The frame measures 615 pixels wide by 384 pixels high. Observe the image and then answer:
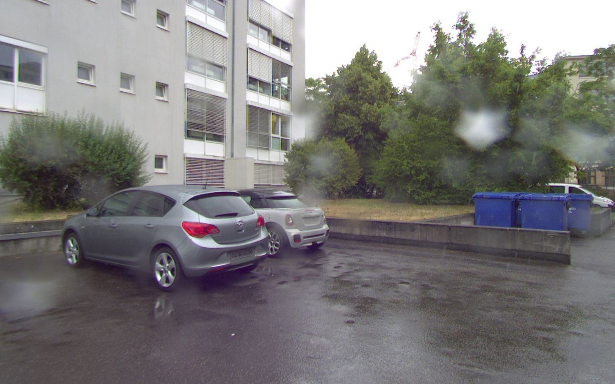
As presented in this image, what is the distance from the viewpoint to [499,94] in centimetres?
1579

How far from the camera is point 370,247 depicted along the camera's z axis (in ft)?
31.4

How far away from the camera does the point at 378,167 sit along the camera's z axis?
19898 millimetres

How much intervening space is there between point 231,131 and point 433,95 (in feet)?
33.4

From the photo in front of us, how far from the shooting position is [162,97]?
60.4ft

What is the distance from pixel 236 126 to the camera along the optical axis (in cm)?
2222

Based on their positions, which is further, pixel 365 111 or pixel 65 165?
pixel 365 111

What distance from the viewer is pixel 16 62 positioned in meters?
13.5

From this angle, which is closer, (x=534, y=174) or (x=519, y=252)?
(x=519, y=252)

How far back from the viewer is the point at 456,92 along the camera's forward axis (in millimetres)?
17317

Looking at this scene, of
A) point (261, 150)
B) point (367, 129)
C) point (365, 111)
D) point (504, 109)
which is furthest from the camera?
point (367, 129)

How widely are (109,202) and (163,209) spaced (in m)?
1.49

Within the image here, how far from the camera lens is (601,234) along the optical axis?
1343cm

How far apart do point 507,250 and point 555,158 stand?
35.6ft

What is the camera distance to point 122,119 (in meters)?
16.6

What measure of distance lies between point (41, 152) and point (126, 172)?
198 cm

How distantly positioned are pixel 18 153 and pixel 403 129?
47.7 feet

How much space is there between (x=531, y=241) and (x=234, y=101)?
55.9 ft

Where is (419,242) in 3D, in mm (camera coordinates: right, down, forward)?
(2501, 1090, 9477)

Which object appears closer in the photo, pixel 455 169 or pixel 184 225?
pixel 184 225

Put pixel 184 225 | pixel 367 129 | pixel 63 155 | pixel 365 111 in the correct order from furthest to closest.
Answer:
1. pixel 367 129
2. pixel 365 111
3. pixel 63 155
4. pixel 184 225

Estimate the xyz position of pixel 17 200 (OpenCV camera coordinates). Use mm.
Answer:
(-8799, 264, 12686)

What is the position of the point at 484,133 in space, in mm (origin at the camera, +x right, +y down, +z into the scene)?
(7224, -2303, 17134)
